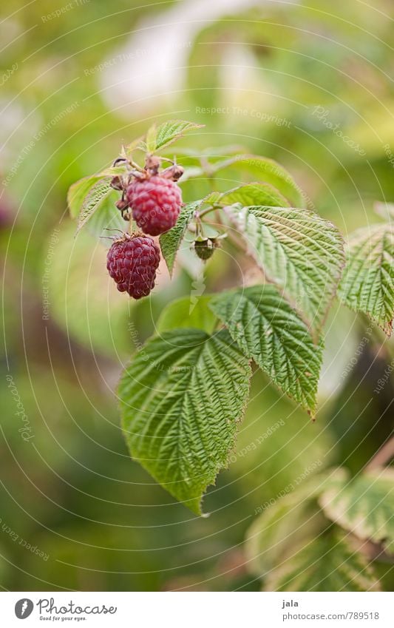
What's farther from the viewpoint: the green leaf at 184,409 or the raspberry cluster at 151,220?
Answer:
green leaf
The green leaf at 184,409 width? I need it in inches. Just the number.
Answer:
1.7
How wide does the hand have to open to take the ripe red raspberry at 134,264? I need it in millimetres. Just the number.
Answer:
17
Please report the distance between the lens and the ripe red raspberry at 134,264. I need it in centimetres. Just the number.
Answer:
29.2
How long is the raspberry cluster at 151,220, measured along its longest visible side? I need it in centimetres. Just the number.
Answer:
4.3
